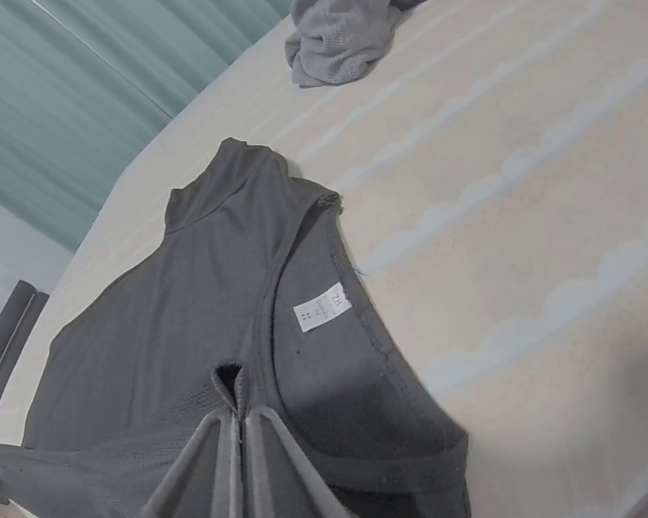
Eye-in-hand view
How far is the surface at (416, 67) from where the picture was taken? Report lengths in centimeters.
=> Approximately 26.6 cm.
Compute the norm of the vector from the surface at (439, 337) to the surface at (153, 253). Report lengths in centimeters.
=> I get 35.5 cm.
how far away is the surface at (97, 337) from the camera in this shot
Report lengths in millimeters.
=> About 335 mm from the camera.
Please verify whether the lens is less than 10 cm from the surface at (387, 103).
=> No
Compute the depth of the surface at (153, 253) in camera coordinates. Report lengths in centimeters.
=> 36.1 cm from the camera.
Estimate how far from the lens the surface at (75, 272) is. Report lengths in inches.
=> 28.1 in or so.
